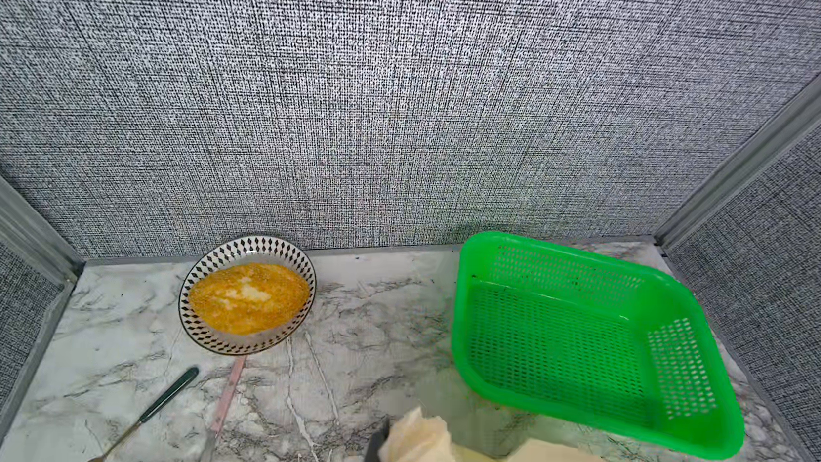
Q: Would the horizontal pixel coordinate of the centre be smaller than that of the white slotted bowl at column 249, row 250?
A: no
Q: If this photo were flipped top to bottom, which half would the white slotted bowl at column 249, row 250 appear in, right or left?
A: left
